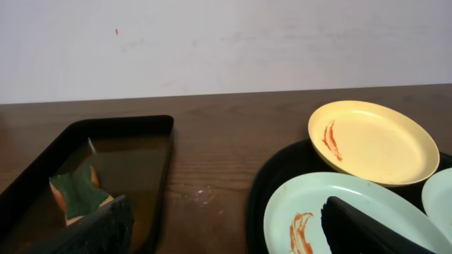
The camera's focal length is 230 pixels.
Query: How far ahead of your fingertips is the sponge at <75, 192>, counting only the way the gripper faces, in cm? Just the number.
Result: 15.2
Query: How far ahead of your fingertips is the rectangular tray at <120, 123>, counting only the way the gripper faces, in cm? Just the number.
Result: 31.1
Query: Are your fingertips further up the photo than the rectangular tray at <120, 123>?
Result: no
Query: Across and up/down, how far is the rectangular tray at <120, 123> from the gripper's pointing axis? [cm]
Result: left by 19.8, then down by 10.8
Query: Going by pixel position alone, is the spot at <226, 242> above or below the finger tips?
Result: below
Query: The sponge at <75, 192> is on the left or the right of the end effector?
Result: left
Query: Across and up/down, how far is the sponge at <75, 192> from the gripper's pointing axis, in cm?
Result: left by 19.2, then down by 12.9
